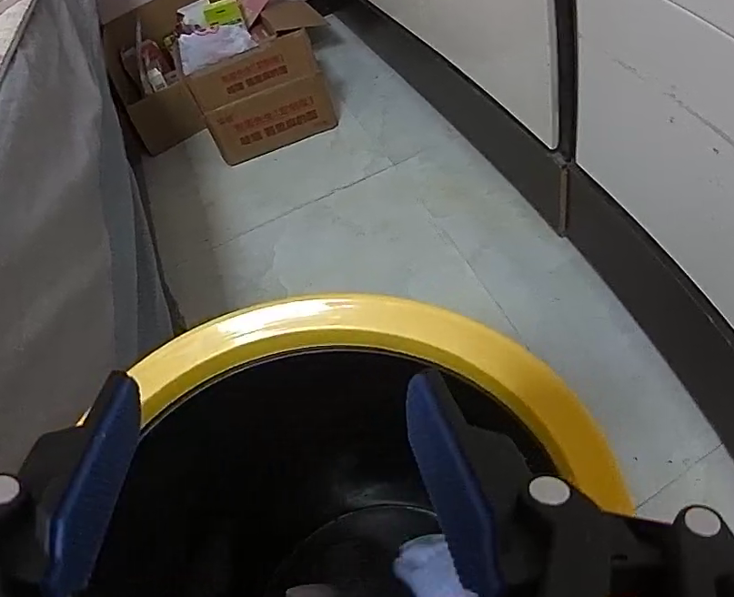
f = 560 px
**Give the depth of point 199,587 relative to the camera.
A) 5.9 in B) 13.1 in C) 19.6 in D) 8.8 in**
B)

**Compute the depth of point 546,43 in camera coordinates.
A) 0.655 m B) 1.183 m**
A)

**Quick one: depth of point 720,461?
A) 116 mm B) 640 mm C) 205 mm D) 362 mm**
B)

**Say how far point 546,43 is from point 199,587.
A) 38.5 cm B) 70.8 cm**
B)

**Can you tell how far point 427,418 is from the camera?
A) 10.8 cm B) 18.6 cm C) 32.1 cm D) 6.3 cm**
A)

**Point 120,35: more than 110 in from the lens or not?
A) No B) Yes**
A)

